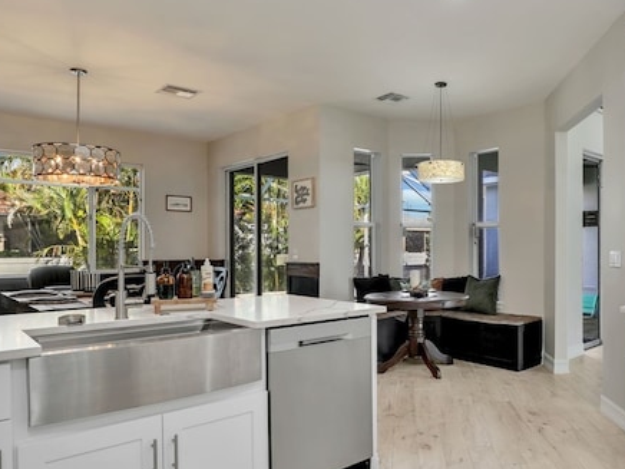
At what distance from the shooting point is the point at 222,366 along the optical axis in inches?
84.3

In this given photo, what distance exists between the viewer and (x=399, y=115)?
6.04 m

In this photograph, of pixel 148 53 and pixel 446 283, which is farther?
pixel 446 283

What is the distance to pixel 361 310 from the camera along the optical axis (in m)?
2.62

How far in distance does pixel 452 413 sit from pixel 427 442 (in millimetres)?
601

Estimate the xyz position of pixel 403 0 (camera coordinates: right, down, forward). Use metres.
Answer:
(0.58, -1.47, 3.17)

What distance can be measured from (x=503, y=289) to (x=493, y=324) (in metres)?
0.74

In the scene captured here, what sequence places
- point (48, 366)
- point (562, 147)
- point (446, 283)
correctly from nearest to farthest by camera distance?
1. point (48, 366)
2. point (562, 147)
3. point (446, 283)

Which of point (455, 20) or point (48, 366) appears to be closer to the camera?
point (48, 366)

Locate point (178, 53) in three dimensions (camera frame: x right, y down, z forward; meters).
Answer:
(-1.07, -1.45, 4.18)

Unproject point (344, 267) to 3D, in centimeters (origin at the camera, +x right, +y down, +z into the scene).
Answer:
(38, 38, 584)

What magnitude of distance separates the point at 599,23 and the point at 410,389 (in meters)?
3.14

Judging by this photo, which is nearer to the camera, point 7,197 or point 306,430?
point 306,430

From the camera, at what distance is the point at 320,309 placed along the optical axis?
102 inches

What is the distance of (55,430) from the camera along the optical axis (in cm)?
179

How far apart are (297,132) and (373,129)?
92 cm

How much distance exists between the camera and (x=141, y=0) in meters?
3.27

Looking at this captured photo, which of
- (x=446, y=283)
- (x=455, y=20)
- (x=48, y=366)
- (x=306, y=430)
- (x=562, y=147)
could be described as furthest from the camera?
(x=446, y=283)

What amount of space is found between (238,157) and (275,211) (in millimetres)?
999

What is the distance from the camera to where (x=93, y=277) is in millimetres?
6432

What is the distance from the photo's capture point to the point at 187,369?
2053mm

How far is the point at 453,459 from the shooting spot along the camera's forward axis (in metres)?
2.85

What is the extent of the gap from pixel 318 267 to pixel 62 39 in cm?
316
